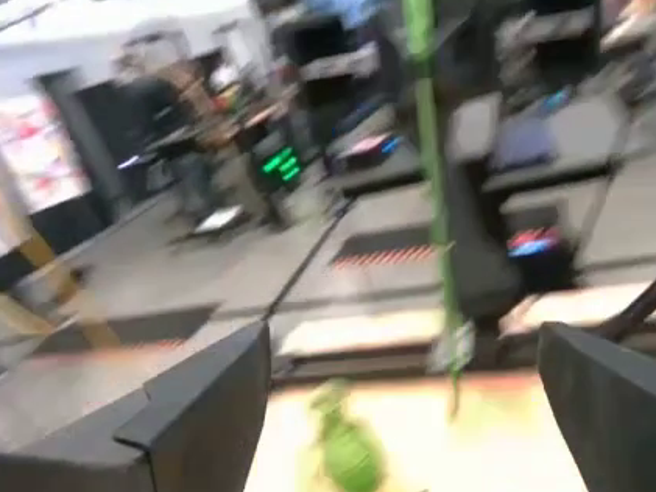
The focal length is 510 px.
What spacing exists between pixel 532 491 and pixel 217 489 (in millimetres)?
528

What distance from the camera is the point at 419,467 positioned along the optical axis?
1.897ft

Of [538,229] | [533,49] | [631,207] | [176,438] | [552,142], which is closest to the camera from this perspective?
[176,438]

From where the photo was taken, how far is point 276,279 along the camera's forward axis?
348.3 centimetres

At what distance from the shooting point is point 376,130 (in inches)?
54.43

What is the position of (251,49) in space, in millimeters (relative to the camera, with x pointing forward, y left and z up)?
(5346, 778, 2037)

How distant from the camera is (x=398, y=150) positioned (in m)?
1.362

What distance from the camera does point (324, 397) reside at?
1.808ft

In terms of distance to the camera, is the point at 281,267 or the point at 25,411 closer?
the point at 25,411

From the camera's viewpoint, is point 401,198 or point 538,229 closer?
point 538,229

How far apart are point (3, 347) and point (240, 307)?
218.6 cm

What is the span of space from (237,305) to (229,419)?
328.7 cm

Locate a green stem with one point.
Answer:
(433,165)

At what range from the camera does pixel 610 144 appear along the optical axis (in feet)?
3.695

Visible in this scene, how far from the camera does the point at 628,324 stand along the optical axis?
0.600 metres

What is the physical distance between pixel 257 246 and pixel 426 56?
4.016 m

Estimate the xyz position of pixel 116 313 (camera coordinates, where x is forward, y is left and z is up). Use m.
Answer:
(3.894, 1.590, -0.514)

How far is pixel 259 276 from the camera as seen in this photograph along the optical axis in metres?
3.607
